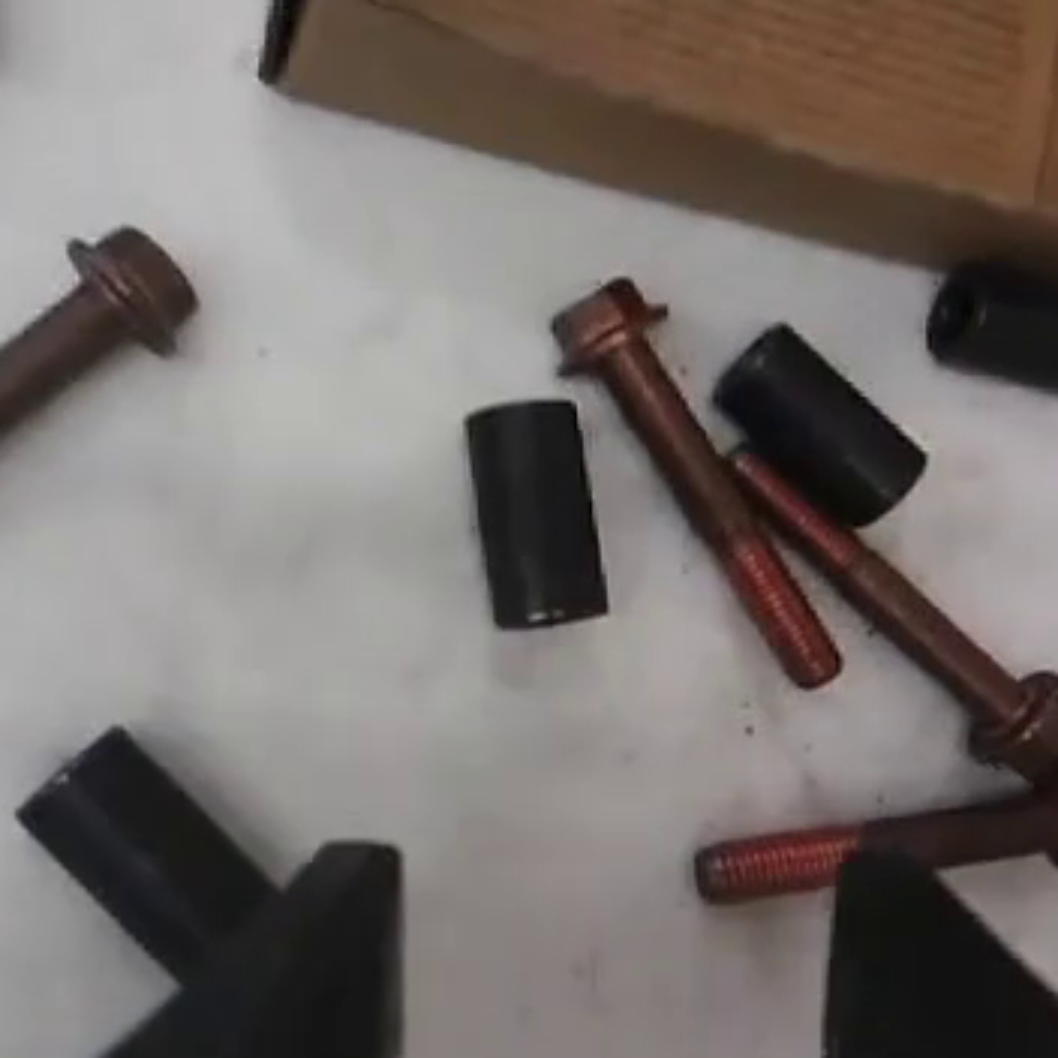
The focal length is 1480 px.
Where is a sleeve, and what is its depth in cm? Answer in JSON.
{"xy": [136, 840], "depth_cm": 19.5}
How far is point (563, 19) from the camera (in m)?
0.25
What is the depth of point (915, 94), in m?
0.27
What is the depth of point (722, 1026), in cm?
23.4
